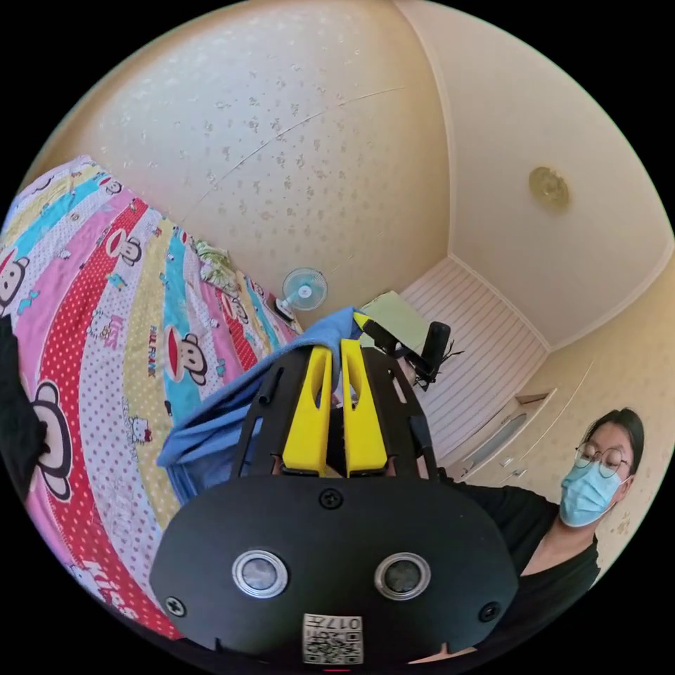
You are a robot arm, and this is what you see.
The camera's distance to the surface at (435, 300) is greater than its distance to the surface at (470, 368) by 0.37 meters.
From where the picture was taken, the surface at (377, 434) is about 0.07 meters away.
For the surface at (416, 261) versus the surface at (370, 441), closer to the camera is the surface at (370, 441).
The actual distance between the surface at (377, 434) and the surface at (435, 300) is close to 2.79 meters.
